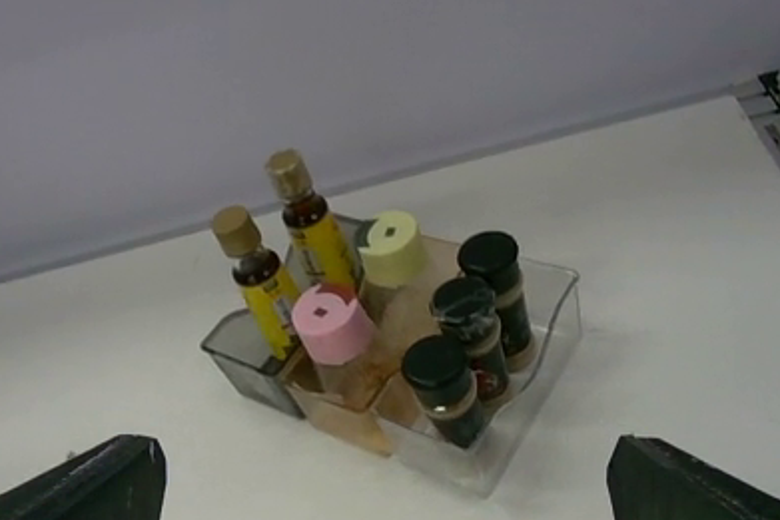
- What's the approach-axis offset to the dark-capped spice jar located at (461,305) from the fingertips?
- Approximately 255 millimetres.
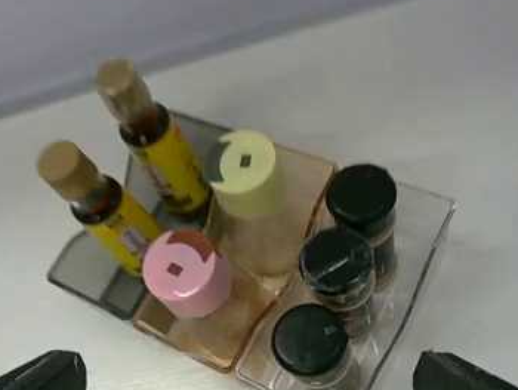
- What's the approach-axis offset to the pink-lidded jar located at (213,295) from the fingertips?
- Approximately 138 millimetres.
